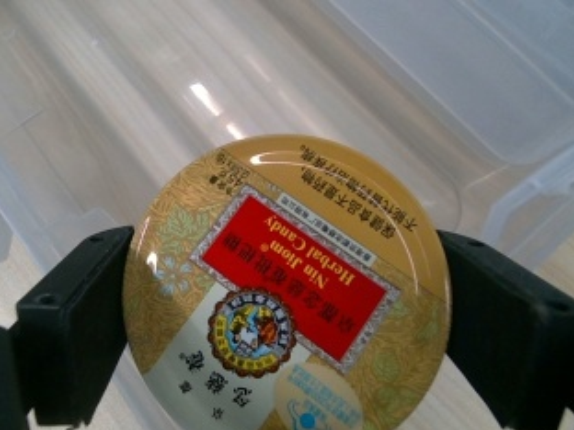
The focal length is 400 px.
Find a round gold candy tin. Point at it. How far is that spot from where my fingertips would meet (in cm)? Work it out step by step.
Where the fingertips would meet: at (270, 243), depth ≈ 11.2 cm
Round gold candy tin: at (286, 300), depth ≈ 7.2 cm
Forward = object depth − fingertip depth = 7.2 − 11.2 = -4.0 cm
Right of the fingertips ≈ 0.0 cm
Down from the fingertips ≈ 0.8 cm
Straight-line distance = √(forward² + right² + down²) = √((-4.0)² + 0.0² + 0.8²) = 4.1 cm
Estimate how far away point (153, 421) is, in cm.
19.7
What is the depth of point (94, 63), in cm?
25.6
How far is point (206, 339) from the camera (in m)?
0.071
